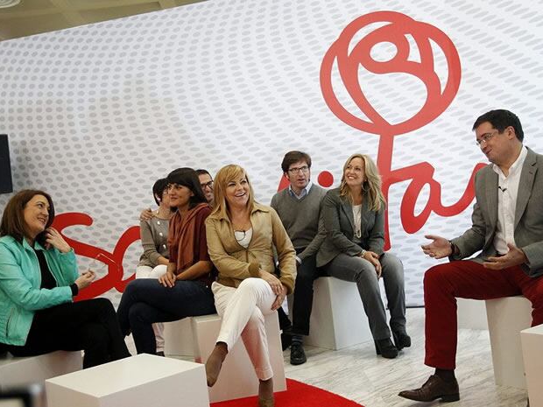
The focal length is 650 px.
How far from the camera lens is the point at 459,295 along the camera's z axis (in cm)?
330

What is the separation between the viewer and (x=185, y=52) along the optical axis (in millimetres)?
6411

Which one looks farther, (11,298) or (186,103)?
(186,103)

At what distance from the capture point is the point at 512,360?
3.29 m

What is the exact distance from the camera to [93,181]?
6.53 m

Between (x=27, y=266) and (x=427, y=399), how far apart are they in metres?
2.15

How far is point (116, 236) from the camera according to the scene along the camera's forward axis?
6469 millimetres

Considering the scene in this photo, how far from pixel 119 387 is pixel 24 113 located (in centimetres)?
487

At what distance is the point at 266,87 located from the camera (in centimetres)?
619

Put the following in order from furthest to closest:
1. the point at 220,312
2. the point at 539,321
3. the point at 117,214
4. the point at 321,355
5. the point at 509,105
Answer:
the point at 117,214, the point at 509,105, the point at 321,355, the point at 220,312, the point at 539,321

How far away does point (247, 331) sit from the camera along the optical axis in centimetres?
333

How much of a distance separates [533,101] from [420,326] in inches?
82.4

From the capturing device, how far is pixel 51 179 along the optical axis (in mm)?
6637

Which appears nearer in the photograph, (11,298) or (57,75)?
(11,298)

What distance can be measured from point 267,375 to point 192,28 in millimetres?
4088

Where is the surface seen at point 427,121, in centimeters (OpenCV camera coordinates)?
(138, -73, 573)

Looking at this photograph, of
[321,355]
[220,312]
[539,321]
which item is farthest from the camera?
[321,355]

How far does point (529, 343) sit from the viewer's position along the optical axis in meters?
2.57

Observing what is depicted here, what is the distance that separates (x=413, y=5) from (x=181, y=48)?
7.39ft

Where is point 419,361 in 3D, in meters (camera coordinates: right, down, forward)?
(0.91, 0.97, 4.02)

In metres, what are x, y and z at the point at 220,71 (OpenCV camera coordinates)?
(-0.50, -1.28, 6.33)

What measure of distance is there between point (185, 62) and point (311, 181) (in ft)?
6.25

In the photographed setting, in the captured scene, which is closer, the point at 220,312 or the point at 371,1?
the point at 220,312
